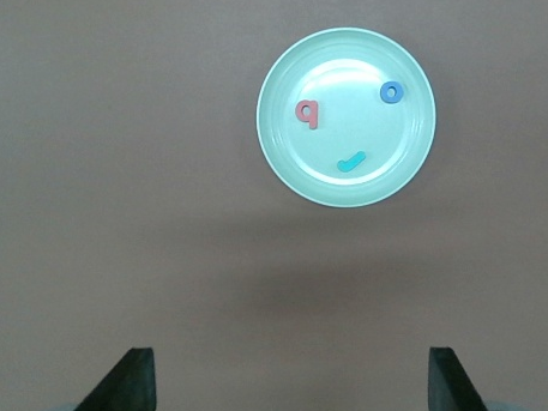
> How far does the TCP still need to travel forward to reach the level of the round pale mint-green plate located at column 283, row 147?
14.8 in
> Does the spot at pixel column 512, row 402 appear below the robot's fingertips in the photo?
Yes
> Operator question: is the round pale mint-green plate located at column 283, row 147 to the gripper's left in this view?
Yes
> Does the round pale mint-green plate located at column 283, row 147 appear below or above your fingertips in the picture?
Above
